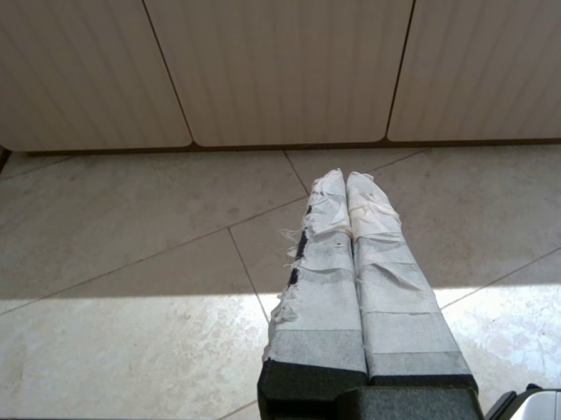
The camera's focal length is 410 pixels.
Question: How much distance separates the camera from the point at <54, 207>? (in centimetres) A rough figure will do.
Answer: Measured from the camera, the point at <54, 207> is 94 cm away.

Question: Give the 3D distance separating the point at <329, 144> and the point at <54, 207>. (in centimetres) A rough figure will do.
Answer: Measured in 3D, the distance from the point at <329, 144> to the point at <54, 207> is 64 cm.

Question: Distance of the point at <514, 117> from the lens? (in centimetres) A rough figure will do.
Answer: In this image, the depth of the point at <514, 117> is roughly 85 cm.

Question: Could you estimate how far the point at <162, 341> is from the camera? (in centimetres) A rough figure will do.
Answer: The depth of the point at <162, 341> is 76 cm.

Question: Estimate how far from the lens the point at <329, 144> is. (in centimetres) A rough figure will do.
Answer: The distance between the camera and the point at <329, 144> comes out to 98 cm.

